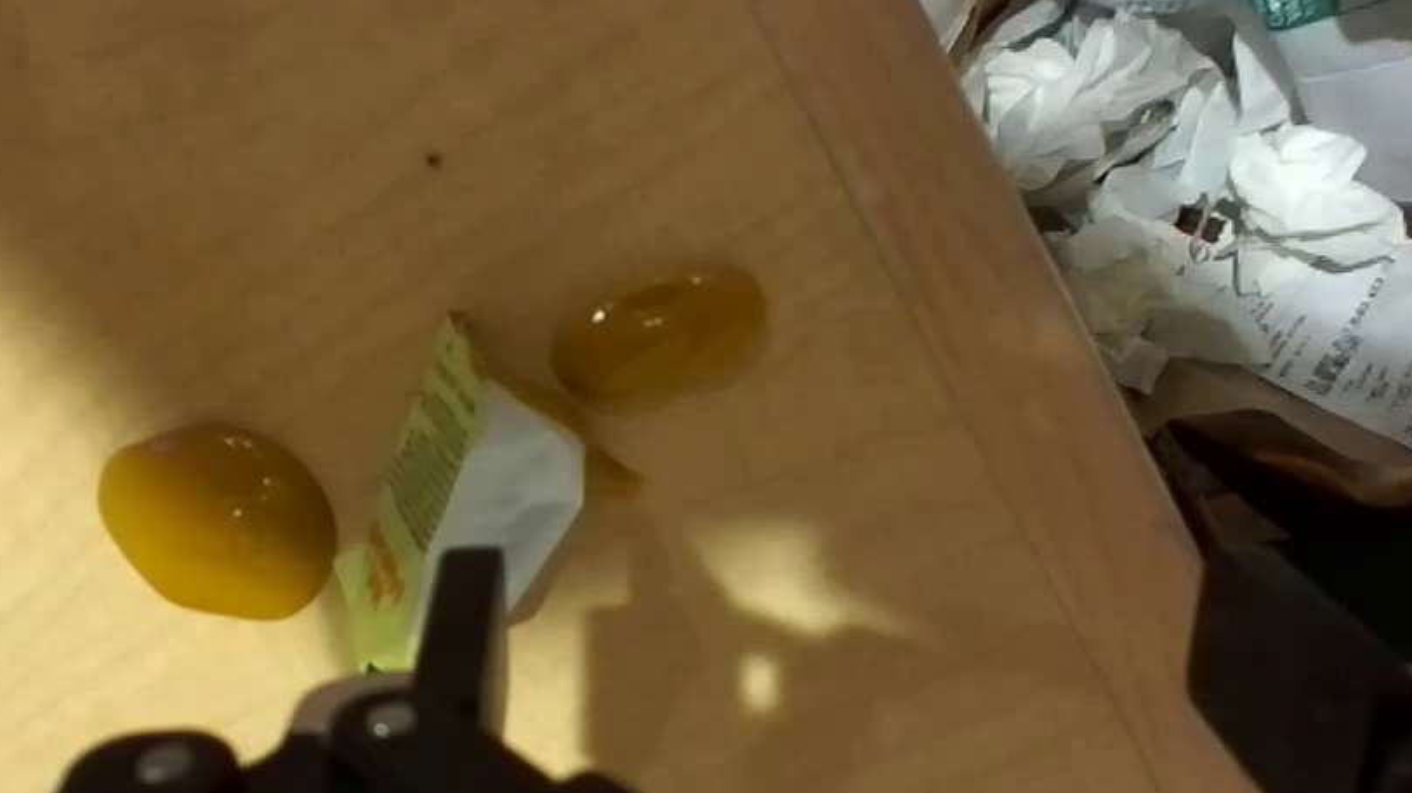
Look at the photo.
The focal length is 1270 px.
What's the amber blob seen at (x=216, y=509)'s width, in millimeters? 49 mm
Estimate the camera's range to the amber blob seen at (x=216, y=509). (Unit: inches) 9.6 in
